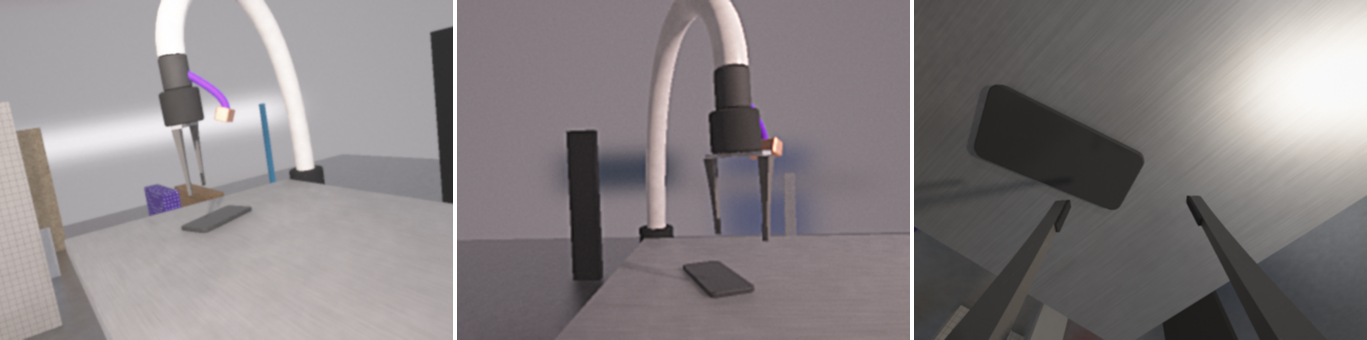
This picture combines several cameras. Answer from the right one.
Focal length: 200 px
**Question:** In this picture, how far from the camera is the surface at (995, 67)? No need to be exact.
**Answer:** 16 cm.

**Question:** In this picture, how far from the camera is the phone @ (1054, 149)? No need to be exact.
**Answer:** 18 cm.

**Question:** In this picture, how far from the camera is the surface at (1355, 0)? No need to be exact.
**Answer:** 16 cm.

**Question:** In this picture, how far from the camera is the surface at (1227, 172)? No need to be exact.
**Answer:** 21 cm.

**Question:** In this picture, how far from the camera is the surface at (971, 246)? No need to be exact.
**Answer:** 22 cm.

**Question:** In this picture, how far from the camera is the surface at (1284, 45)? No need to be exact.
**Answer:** 17 cm.

